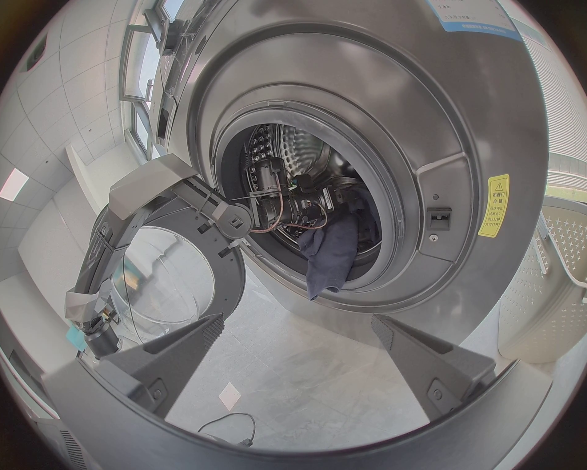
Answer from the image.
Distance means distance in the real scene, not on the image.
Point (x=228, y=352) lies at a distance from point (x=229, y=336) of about 3.5 inches.
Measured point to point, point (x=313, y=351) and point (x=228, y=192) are 21.9 inches apart.
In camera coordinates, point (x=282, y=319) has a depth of 25.7 inches.
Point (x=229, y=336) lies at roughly 26.8 inches from the camera.
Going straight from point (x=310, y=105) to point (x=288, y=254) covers 12.5 inches.
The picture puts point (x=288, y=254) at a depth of 15.2 inches.
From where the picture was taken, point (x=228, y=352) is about 23.7 inches away.
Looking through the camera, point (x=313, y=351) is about 18.8 inches away.
